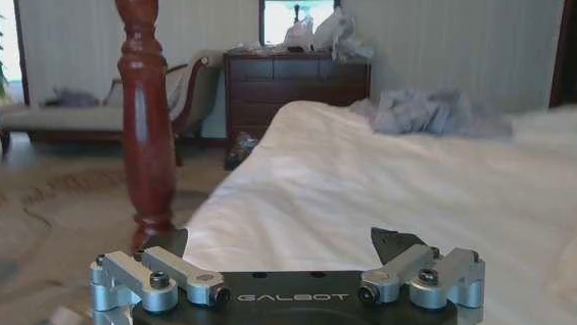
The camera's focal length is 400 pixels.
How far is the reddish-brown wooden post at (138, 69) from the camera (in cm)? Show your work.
Real size ≈ 8.2 cm
Edge pixels: (119, 71), (166, 68)
Size in pixels = √((166 − 119)² + (71 − 68)²) = 47 px
Depth = focal length × real size / size in pixels = 400 × 8.2 / 47 = 69.8 cm
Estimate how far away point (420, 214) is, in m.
0.555
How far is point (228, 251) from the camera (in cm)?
42.6
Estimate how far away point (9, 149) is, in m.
3.610
